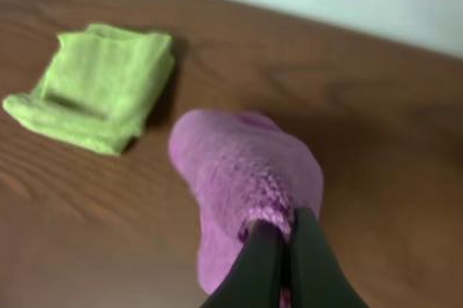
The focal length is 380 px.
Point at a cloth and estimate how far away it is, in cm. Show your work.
Pixel: (91, 100)
Opposite edges: (61, 140), (116, 28)
Span in pixels = √((116 − 61)² + (140 − 28)²) = 125 px
True span ≈ 15.8 cm
Depth = focal length × true span ÷ span in pixels = 380 × 15.8 ÷ 125 = 48.0 cm
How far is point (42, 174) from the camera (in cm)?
44.7
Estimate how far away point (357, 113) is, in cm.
46.8
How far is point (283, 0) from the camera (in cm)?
55.5
